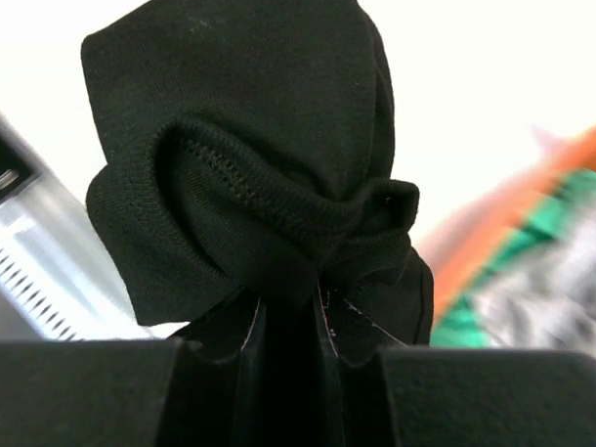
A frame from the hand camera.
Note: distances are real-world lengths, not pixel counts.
- need distance the spot at pixel (x=486, y=337) to the spot at pixel (x=85, y=132)
- About 49.7 cm, straight-line.
- need distance the spot at pixel (x=496, y=159) to the spot at pixel (x=517, y=266)
- About 21.5 cm, straight-line.
- need distance the spot at pixel (x=8, y=213) to the spot at pixel (x=83, y=418)
- About 52.9 cm, straight-line.
- Which of the two, the spot at pixel (x=8, y=213) or the spot at pixel (x=83, y=418), is further from the camera?
- I think the spot at pixel (x=8, y=213).
- What depth would a depth sensor at the camera report for the spot at pixel (x=486, y=337)?
- The spot at pixel (x=486, y=337) sits about 31.2 cm away.
- Give the depth of the spot at pixel (x=496, y=159) relative to the camera.
- 48.9 cm, roughly.
- closer one? the spot at pixel (x=517, y=266) / the spot at pixel (x=85, y=132)
- Closer: the spot at pixel (x=517, y=266)
- Is distance camera to the spot at pixel (x=508, y=181) smaller than 27 cm? Answer yes or no.
- No
